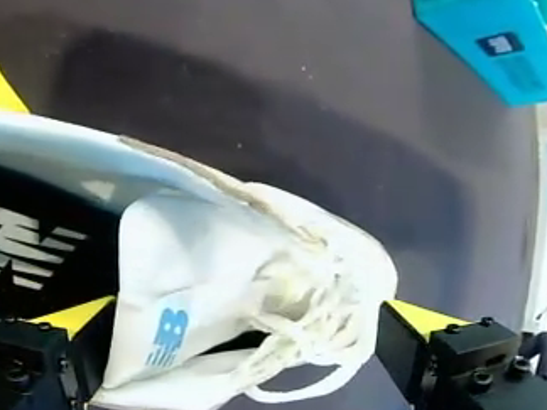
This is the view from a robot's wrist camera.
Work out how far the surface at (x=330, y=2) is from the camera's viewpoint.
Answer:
10.2 inches
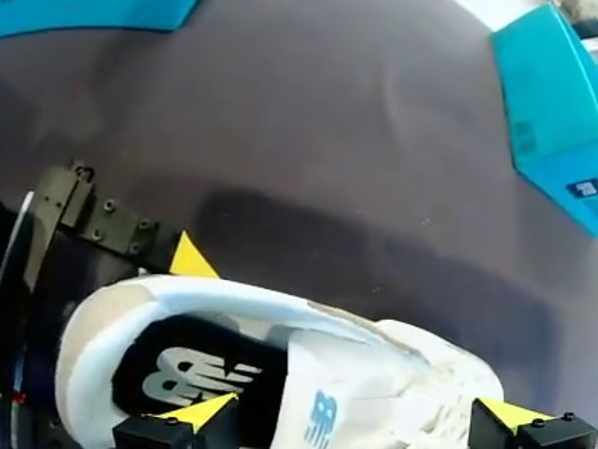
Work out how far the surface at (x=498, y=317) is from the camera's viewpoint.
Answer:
11.0 inches
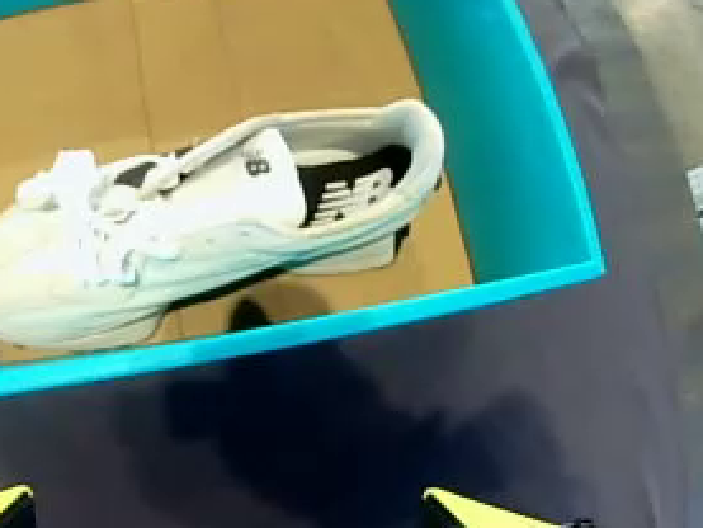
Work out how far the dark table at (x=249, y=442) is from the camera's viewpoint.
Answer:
13.1 inches
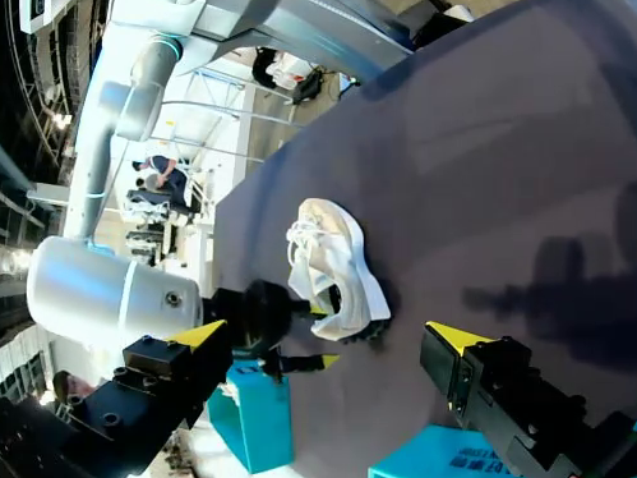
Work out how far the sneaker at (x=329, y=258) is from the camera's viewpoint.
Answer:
16.5 inches
